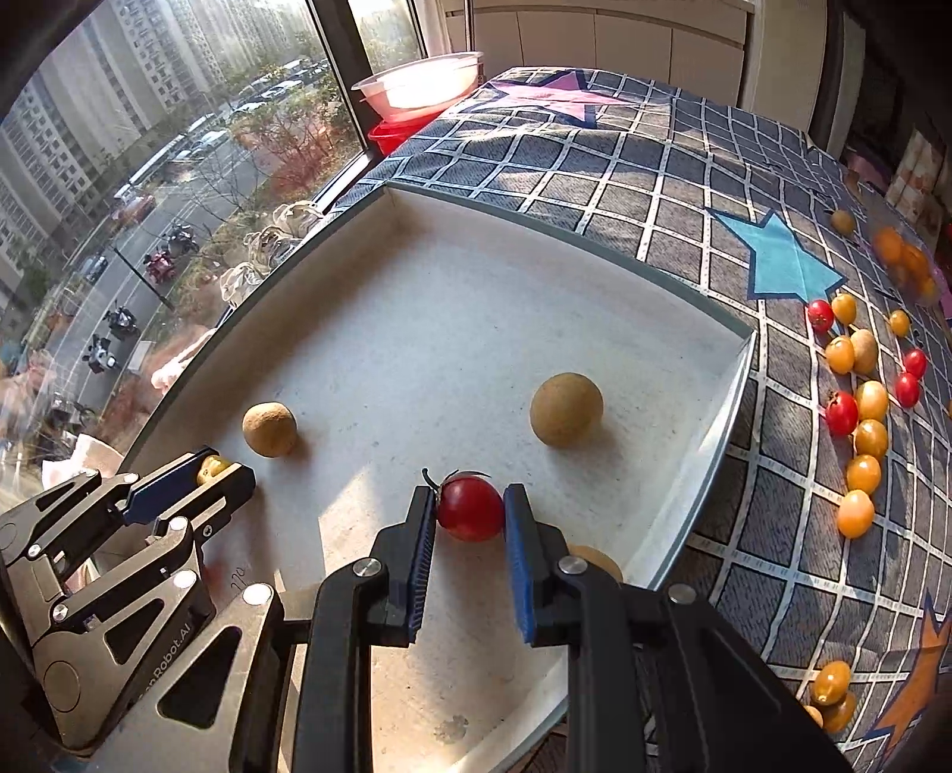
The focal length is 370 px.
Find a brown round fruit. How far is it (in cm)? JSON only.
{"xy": [566, 406], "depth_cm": 11.8}
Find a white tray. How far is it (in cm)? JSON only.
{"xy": [408, 336], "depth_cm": 16.8}
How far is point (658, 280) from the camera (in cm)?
12.9
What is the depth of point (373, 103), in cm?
74.2
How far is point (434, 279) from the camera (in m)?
0.183
